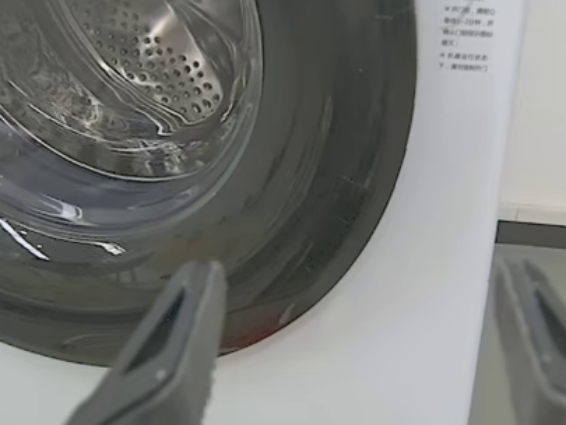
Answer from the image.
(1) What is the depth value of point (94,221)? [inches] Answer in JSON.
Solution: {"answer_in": 21.9}
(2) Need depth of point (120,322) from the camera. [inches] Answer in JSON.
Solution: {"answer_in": 21.1}
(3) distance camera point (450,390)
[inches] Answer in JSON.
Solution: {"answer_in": 21.2}
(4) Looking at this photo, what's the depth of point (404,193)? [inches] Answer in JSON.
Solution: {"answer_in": 18.2}
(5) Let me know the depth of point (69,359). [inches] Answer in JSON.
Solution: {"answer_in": 22.3}
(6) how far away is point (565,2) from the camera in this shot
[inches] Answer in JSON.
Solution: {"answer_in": 36.6}
